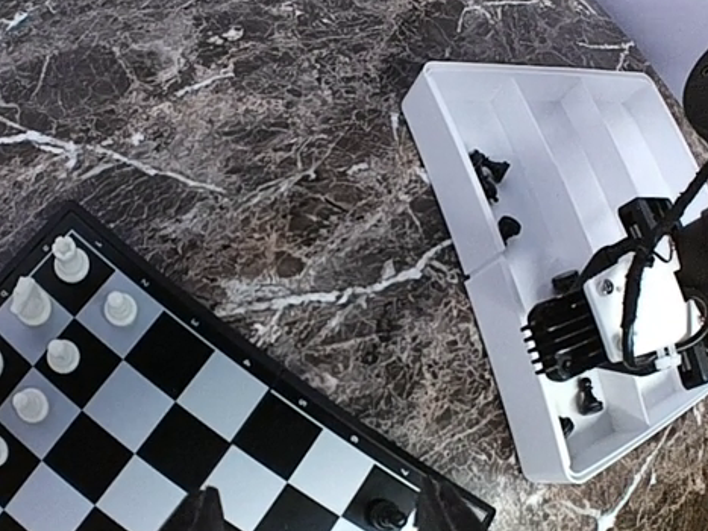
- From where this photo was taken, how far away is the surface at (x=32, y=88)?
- 0.269 m
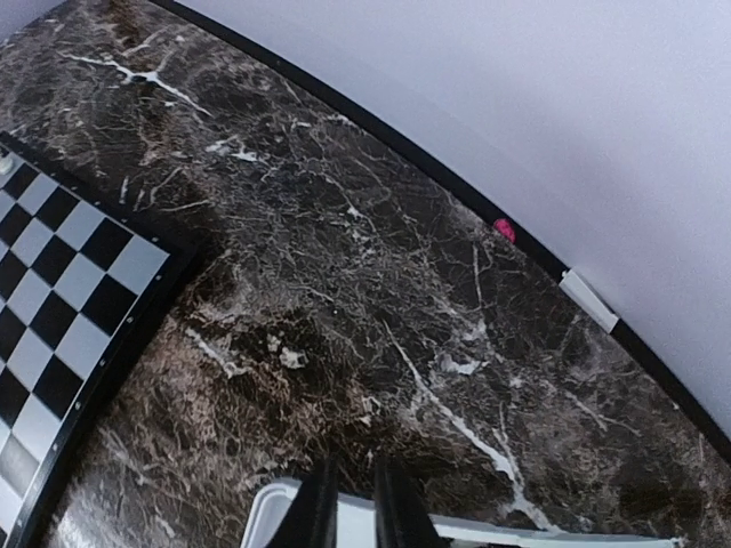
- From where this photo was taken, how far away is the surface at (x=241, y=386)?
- 0.218 m
